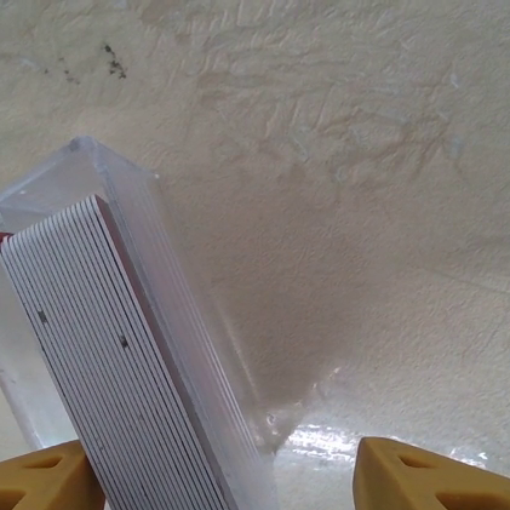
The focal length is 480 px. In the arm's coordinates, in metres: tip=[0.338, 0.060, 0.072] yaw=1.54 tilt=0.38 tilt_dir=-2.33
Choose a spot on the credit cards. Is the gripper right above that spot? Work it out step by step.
Credit cards: at (133, 400)
Going straight down, the gripper lands at: (230, 459)
Error right in the image ≈ -0.012 m
Error up in the image ≈ 0.019 m
Image right, in the arm's axes = (cos(yaw), sin(yaw)) = (cos(1.54), sin(1.54)) = (0.031, 1.000)
Image up, in the arm's axes = (-sin(yaw), cos(yaw)) = (-1.000, 0.031)
Move = error right × image right + error up × image up = -0.012 × (0.031, 1.000) + 0.019 × (-1.000, 0.031) = (-0.019, -0.011) m
New position = tip + move = (0.338, 0.060) + (-0.019, -0.011) = (0.319, 0.049) m
Distance to move = √((-0.019)² + (-0.011)²) = 0.022 m
Lined up (within 0.02 m)? 0.022 ≥ 0.02, so no
